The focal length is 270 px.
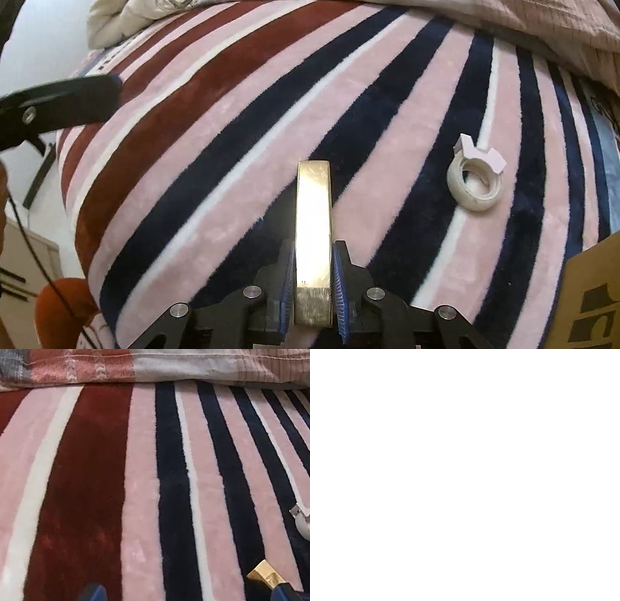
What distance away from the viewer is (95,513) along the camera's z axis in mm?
225

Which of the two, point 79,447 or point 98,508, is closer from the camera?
point 98,508

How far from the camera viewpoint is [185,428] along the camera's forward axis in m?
0.336

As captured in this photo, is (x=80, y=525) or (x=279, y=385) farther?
(x=279, y=385)

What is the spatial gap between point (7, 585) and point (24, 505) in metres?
0.074

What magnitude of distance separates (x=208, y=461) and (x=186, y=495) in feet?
0.208

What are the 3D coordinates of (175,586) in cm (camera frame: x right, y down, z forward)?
(1.5, 8.4, 19.2)

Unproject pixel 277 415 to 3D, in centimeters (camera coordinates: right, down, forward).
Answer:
(20.6, -10.9, 42.2)

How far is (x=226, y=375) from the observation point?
0.399 m

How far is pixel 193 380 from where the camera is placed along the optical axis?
0.446m

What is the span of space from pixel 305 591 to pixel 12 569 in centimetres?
25.6

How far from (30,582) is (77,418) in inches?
7.90

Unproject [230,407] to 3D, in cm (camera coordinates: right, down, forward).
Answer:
(11.5, -10.9, 40.2)

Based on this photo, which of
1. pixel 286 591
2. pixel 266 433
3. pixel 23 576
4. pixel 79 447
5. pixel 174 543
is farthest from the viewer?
pixel 266 433

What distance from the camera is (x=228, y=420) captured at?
373 mm

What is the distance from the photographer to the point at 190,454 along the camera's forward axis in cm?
30.2

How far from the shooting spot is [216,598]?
190 millimetres

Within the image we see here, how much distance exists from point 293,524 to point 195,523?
4.49 inches

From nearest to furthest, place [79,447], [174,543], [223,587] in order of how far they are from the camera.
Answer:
[223,587], [174,543], [79,447]

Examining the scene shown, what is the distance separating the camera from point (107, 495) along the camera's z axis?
24.1 cm

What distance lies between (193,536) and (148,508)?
4.7cm

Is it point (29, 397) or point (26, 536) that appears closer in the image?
point (26, 536)

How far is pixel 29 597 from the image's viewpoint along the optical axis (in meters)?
0.164
